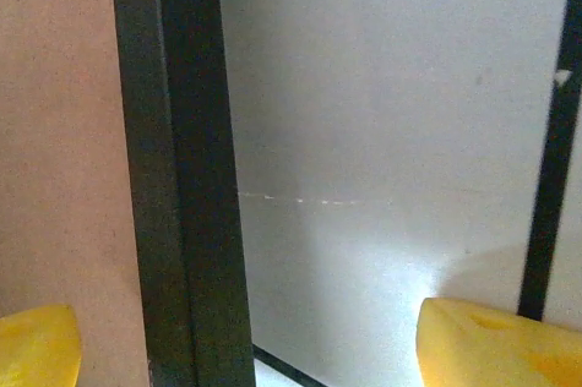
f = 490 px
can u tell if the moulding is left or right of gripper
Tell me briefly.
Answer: Left, that's it.
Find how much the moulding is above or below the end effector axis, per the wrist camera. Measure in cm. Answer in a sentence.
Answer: Offset is 3.2 centimeters up.
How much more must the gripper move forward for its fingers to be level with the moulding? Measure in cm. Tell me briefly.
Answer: Looks like 0.8 centimeters.
